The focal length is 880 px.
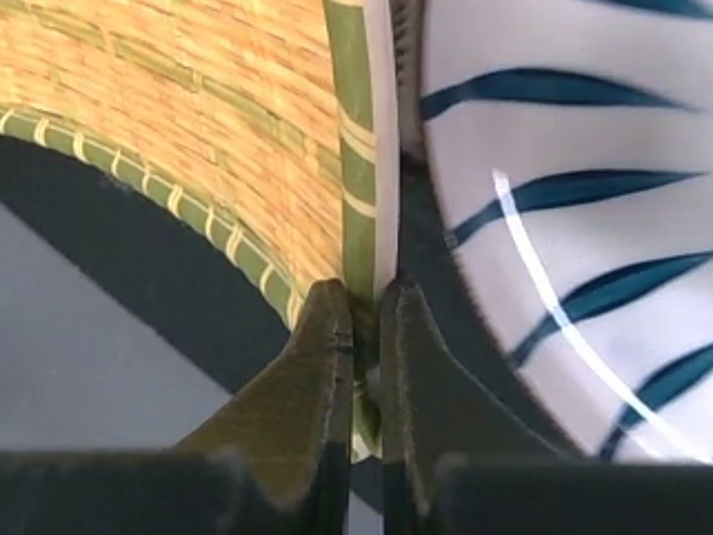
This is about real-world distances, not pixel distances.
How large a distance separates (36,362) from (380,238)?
0.269 m

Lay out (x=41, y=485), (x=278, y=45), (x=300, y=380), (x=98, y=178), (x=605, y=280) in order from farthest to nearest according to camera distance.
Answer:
(x=98, y=178) → (x=605, y=280) → (x=278, y=45) → (x=300, y=380) → (x=41, y=485)

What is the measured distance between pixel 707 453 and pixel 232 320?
144mm

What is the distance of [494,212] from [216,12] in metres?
0.070

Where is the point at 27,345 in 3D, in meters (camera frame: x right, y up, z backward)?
(-0.133, -0.031, -0.359)

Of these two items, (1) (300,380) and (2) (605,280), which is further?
(2) (605,280)

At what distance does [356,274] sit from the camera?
14.0 centimetres

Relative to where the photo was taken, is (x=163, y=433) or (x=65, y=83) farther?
(x=163, y=433)

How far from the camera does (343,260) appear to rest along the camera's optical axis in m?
0.145

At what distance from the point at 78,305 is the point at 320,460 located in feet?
0.864

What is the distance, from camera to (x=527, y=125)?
6.71 inches

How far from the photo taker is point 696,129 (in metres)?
0.155

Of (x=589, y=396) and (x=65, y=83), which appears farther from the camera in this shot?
(x=65, y=83)

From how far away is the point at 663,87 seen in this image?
6.04 inches

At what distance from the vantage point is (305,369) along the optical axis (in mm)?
103

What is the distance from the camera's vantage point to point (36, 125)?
0.246 m

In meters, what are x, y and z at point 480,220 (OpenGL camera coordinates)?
(0.026, 0.010, -0.183)

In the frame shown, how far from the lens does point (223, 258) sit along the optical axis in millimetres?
260

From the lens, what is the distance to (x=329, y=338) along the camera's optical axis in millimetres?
115

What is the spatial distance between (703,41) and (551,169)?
3.9 cm

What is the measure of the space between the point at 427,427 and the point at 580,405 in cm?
11.5

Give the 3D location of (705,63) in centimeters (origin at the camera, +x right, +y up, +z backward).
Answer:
(6.1, 3.6, -14.8)

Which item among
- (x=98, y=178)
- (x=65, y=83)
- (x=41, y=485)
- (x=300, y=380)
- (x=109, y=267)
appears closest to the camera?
(x=41, y=485)
